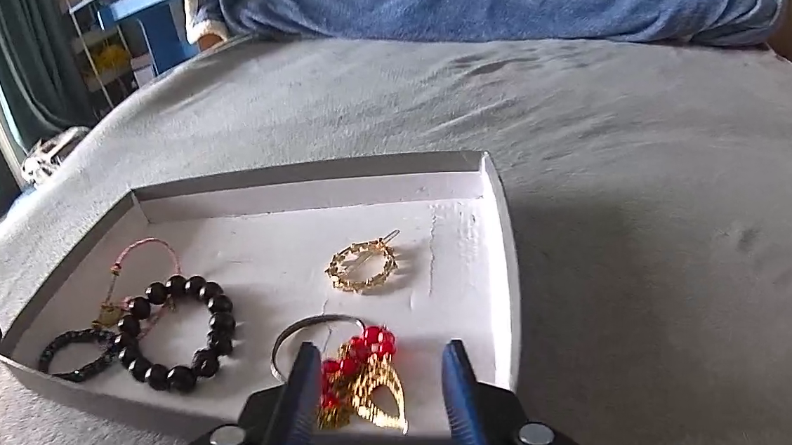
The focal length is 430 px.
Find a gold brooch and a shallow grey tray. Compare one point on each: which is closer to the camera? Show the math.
Gold brooch: at (364, 266), depth ≈ 24.8 cm
Shallow grey tray: at (513, 282), depth ≈ 17.5 cm
Depths: 17.5 < 24.8
Answer: shallow grey tray
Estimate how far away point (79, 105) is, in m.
1.672
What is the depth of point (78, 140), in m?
1.373
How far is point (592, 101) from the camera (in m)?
0.415
